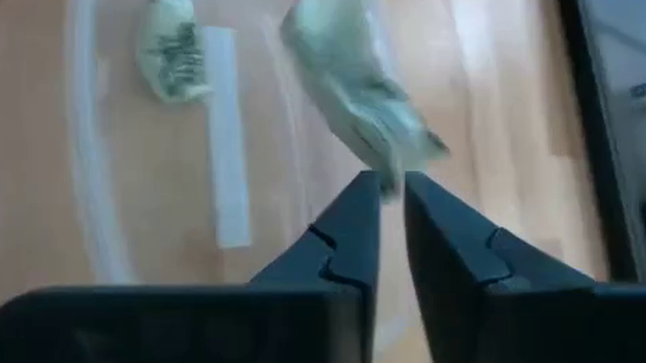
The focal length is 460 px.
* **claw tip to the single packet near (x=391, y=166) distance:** 0.8cm
